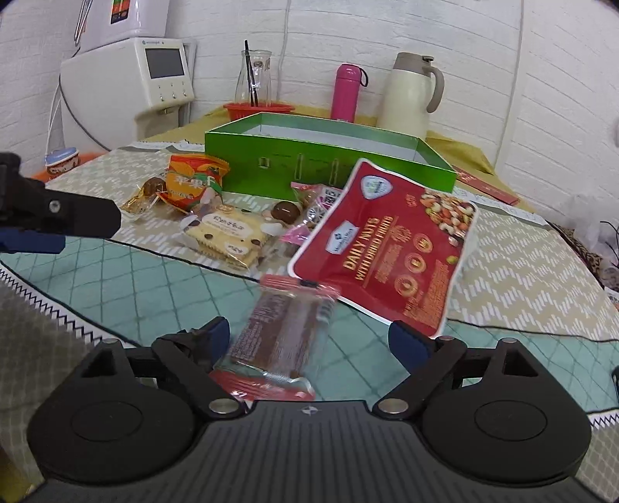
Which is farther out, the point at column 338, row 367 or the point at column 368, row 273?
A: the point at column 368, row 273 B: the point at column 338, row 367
A
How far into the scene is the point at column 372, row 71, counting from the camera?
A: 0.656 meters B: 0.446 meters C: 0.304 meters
A
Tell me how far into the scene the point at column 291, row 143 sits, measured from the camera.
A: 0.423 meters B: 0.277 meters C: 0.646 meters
B
